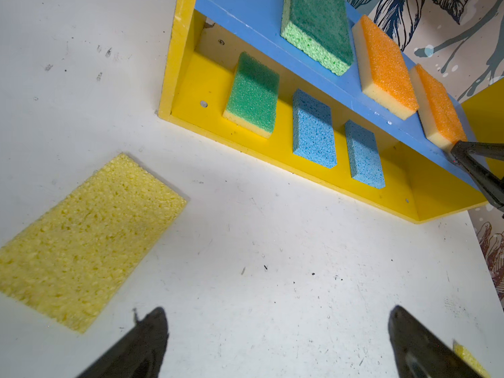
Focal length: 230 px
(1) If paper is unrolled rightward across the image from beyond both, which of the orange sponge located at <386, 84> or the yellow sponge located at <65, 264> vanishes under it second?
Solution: the orange sponge
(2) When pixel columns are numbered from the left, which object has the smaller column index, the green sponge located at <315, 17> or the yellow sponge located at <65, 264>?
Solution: the yellow sponge
